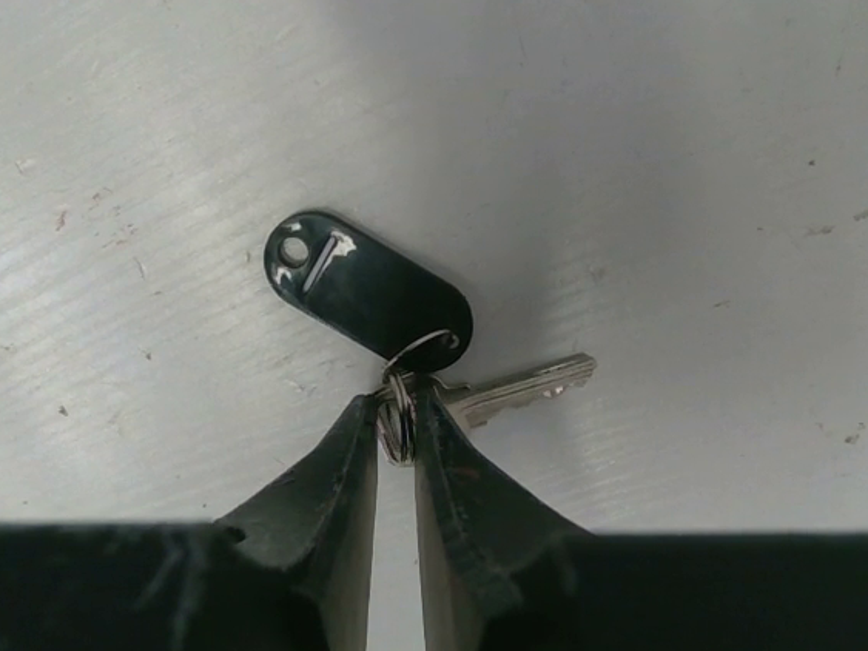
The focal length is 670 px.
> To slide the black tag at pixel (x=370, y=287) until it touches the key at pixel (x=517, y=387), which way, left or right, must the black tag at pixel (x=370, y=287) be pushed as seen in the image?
right
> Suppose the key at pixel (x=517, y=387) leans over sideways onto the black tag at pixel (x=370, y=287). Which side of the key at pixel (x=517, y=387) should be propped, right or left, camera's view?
left
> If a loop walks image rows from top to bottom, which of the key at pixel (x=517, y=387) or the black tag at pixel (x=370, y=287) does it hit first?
the black tag
